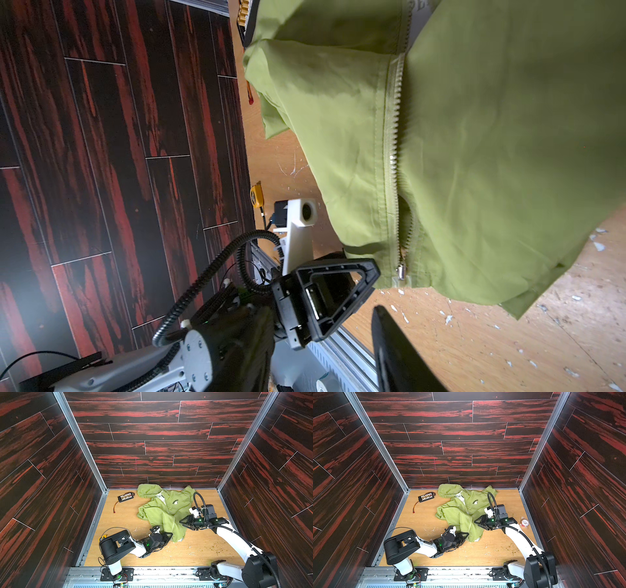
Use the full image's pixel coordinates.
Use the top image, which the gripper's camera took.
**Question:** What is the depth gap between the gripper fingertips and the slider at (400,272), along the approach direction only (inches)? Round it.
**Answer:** 3 in

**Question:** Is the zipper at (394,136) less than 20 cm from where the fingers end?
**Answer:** Yes

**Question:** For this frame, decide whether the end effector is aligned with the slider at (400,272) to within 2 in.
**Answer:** No

